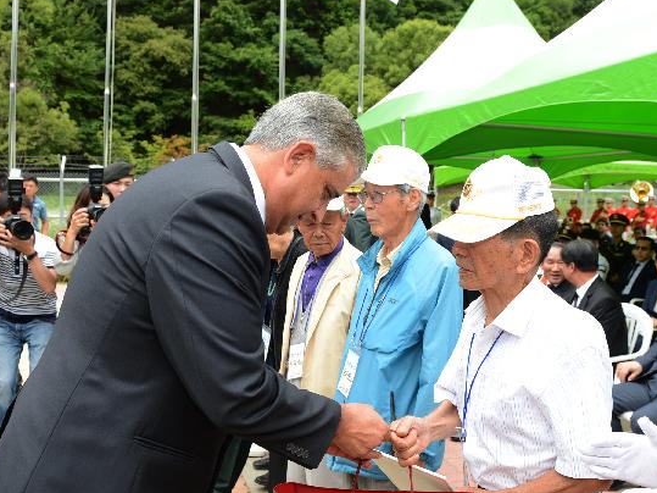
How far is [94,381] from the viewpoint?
1863mm

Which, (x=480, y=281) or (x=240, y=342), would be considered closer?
(x=240, y=342)

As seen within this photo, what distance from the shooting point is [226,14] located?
4633cm

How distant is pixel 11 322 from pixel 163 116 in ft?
134

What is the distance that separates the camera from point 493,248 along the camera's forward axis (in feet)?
7.00

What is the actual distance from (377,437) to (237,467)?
311cm

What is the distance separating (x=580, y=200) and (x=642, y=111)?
19726 millimetres

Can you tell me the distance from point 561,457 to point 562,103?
13.6ft

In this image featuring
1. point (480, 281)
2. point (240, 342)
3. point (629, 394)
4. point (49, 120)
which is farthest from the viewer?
point (49, 120)

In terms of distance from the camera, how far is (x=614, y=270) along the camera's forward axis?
10.9m

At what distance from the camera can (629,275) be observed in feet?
31.5

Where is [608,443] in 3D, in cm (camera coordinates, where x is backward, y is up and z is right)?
(-172, -44, 62)

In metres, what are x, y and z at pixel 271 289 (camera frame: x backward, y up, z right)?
(-5.32, -0.29, -0.38)

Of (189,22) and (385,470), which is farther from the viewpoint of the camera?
(189,22)

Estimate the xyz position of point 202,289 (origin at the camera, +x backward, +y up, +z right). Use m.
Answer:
(-1.80, -0.10, -0.28)

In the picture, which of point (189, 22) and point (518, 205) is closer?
point (518, 205)

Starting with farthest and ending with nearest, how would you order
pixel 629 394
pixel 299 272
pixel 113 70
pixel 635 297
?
pixel 113 70, pixel 635 297, pixel 629 394, pixel 299 272

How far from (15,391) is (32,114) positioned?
100 feet

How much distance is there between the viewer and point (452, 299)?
3.24m

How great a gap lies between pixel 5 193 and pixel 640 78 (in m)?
4.64

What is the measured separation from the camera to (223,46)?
45.6 metres

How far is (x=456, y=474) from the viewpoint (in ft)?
18.7

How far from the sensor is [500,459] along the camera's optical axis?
6.72ft
